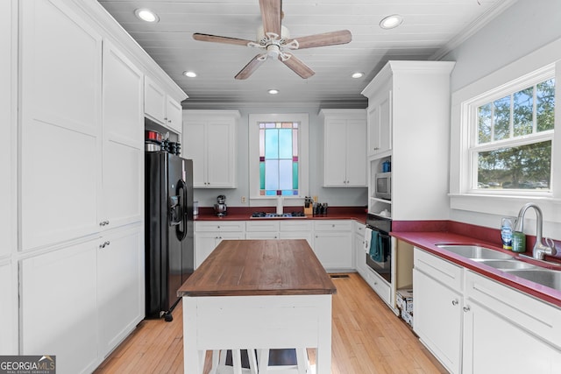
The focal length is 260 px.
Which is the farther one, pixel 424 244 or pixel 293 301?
pixel 424 244

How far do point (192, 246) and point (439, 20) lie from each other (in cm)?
345

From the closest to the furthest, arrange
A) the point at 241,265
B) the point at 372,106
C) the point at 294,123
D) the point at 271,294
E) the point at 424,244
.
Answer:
the point at 271,294, the point at 241,265, the point at 424,244, the point at 372,106, the point at 294,123

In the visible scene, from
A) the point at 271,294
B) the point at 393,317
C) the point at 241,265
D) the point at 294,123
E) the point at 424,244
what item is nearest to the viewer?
the point at 271,294

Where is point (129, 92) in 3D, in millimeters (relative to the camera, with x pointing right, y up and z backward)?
(-1291, 808, -2225)

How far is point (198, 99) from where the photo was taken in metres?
4.30

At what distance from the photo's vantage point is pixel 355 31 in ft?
7.89

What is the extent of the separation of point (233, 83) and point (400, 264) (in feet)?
10.1

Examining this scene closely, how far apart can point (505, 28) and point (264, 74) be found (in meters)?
2.34

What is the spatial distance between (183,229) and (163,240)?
0.36m

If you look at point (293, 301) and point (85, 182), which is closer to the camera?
point (293, 301)

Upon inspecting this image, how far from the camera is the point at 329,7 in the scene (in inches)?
81.5

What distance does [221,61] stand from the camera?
2.97 metres

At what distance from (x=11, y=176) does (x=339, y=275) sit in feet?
11.9

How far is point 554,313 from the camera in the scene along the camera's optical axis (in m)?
1.09

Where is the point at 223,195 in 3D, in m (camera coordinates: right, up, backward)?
(-0.95, -0.15, -4.38)

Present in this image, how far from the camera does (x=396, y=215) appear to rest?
8.86ft

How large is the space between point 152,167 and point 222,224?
156 cm

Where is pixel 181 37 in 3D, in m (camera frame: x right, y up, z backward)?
(-0.95, 1.42, -2.48)

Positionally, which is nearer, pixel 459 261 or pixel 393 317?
pixel 459 261

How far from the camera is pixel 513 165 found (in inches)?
80.7

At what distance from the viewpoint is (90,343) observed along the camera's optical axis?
1.74 metres

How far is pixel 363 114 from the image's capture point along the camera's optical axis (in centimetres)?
411
